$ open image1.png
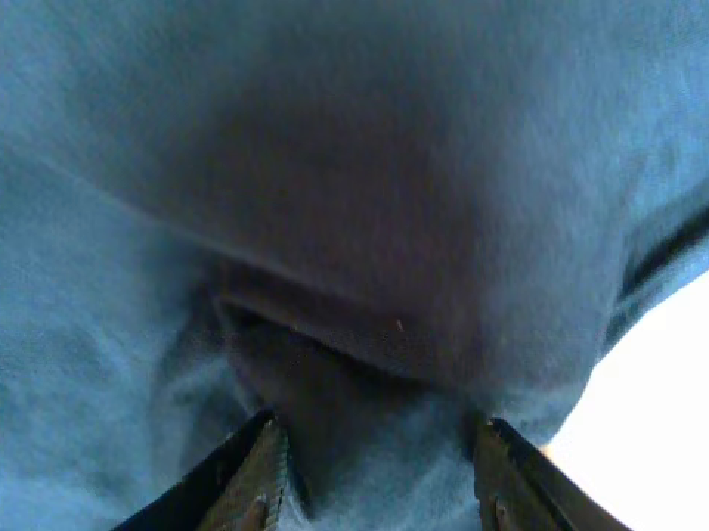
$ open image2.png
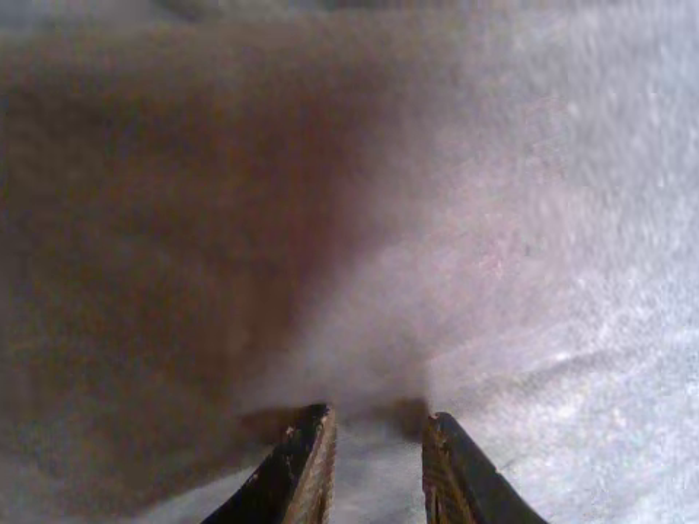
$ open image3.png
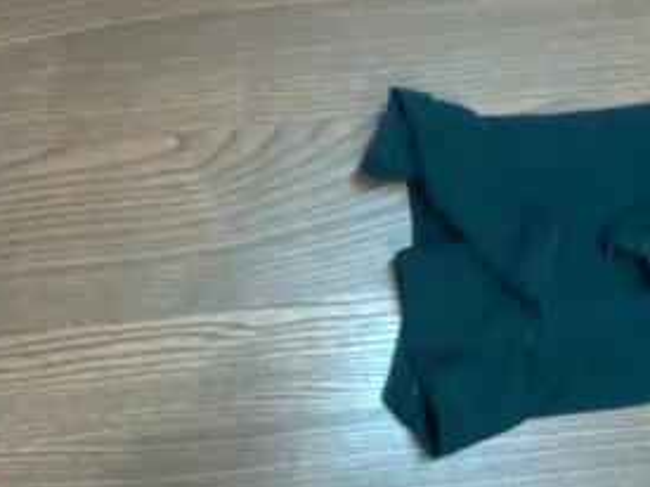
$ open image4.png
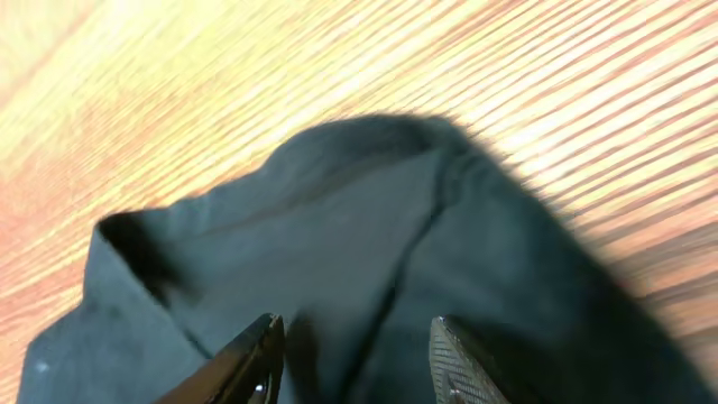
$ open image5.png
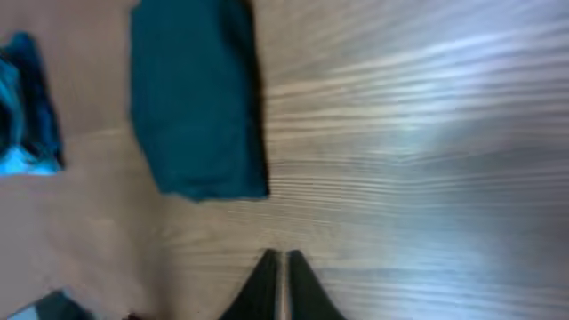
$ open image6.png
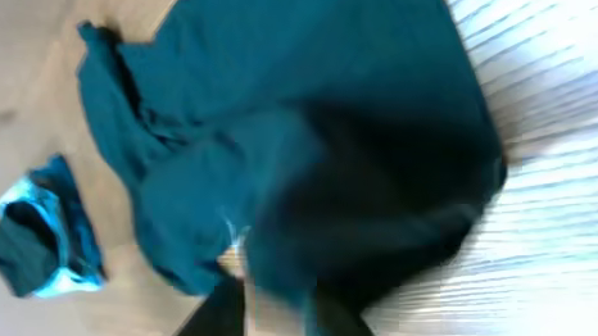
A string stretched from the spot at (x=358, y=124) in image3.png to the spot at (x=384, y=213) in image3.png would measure 7cm.
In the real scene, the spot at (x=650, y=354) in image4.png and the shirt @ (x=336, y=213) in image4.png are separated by 9cm, point to point.
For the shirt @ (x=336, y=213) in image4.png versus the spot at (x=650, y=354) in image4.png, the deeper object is the shirt @ (x=336, y=213) in image4.png.
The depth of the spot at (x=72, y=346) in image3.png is 49cm.
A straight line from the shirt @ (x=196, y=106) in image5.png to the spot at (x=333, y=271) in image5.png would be 21cm long.
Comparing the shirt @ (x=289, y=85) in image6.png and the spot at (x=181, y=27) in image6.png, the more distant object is the spot at (x=181, y=27) in image6.png.
